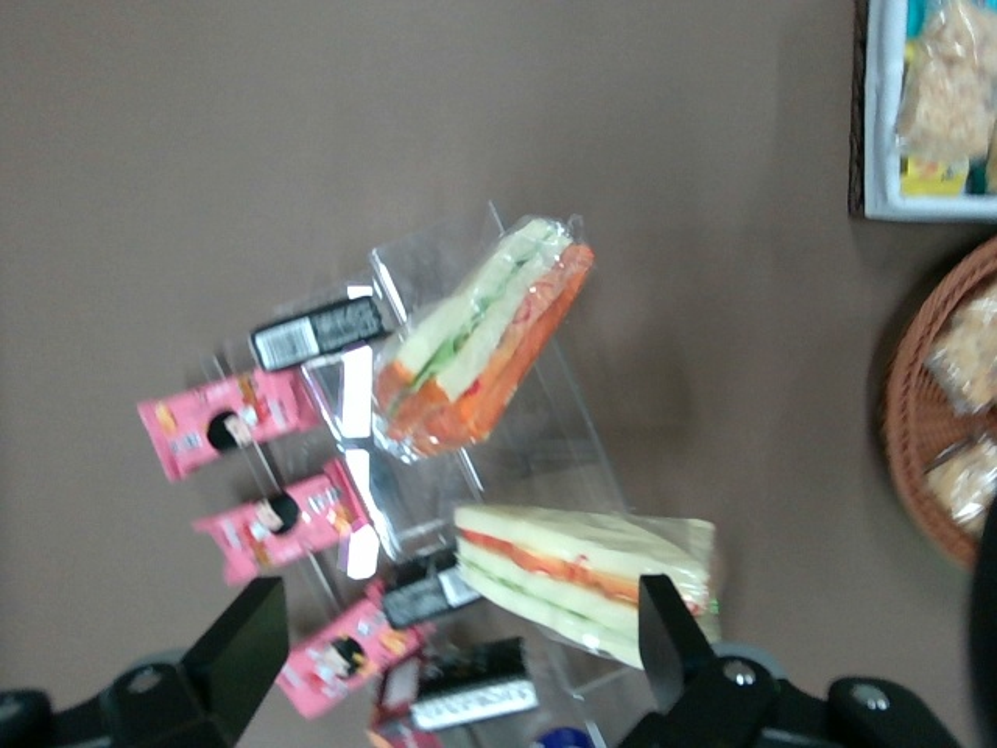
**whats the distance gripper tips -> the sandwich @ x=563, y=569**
0.151 metres.

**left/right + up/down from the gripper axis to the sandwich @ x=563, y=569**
Right 0.037 metres; down 0.060 metres.

